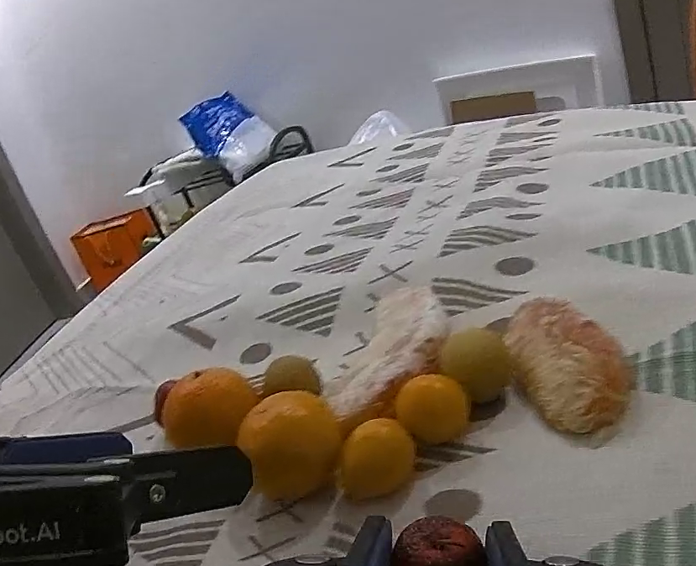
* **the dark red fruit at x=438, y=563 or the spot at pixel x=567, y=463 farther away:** spot at pixel x=567, y=463
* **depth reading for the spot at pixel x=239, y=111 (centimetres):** 200.0
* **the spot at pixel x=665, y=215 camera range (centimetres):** 29.0
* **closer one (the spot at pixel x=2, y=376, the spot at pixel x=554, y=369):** spot at pixel x=554, y=369
